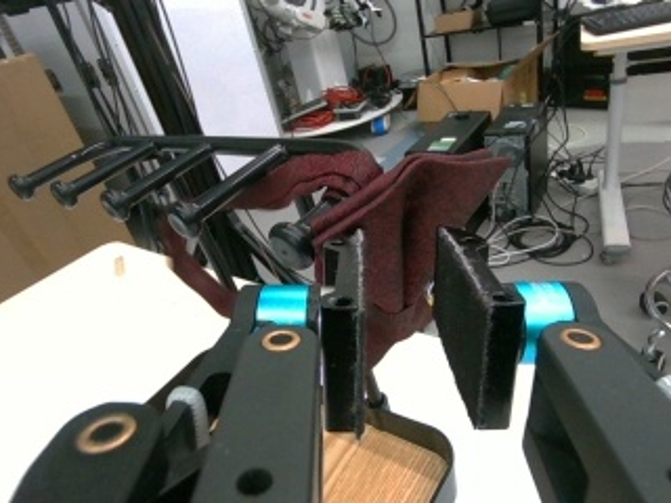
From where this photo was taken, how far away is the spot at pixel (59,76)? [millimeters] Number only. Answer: 2074
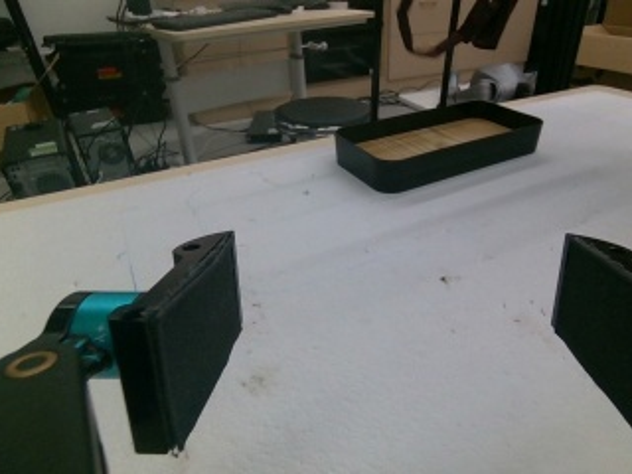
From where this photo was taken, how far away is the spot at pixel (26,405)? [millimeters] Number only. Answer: 56
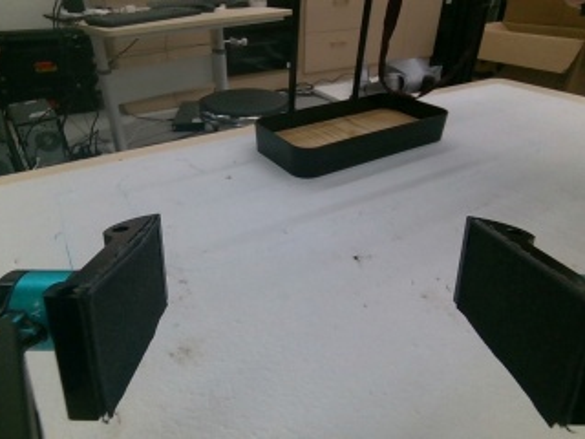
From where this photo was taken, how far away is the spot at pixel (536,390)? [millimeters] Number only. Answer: 76
